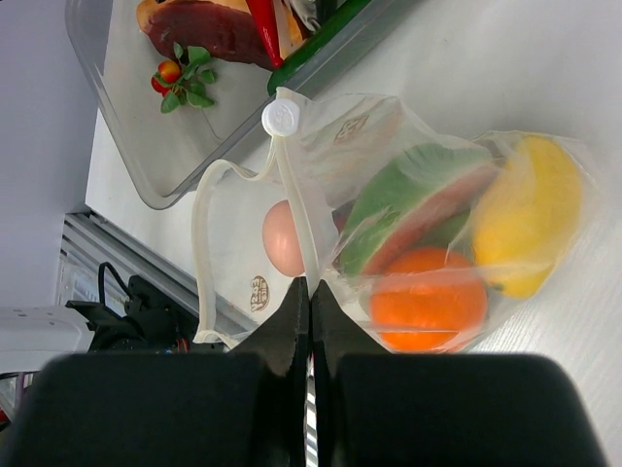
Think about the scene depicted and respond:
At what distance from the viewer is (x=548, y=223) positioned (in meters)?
0.255

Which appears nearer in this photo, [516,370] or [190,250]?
[516,370]

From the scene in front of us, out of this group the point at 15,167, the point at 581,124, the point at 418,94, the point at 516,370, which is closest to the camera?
the point at 516,370

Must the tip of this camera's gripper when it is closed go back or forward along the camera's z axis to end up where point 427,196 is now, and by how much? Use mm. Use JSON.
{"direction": "forward", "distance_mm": 101}

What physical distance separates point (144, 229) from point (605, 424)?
1.930 feet

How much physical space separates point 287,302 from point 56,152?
675 millimetres

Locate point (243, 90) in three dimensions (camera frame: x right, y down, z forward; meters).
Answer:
(-0.085, -0.174, 0.451)

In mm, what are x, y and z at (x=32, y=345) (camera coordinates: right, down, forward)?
(-282, 108, 375)

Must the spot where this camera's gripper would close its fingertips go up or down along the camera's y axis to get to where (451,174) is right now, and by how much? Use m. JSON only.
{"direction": "up", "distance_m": 0.063}

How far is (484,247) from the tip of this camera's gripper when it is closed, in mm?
160

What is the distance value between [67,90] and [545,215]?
2.221 ft

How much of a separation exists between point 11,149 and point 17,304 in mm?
283

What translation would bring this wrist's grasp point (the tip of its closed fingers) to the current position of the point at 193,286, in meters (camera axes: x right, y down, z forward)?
(-0.170, 0.050, 0.389)

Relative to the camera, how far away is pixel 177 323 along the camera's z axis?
54.0cm

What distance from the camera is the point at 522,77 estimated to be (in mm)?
308

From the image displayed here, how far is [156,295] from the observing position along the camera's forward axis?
22.06 inches

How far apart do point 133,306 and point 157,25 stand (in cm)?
40.0

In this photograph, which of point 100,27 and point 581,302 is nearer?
point 581,302

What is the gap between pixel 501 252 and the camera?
0.254 metres

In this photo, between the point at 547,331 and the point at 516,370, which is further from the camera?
the point at 547,331

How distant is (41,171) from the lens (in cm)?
61.4

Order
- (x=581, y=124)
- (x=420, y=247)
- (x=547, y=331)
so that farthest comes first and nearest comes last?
1. (x=547, y=331)
2. (x=581, y=124)
3. (x=420, y=247)

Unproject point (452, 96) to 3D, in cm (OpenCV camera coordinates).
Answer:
(12.2, -12.5, 33.7)

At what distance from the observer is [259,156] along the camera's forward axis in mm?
447

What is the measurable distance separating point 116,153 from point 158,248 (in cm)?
17.0

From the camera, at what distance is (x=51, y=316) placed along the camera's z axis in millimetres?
400

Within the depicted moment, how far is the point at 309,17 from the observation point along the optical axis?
36.1 centimetres
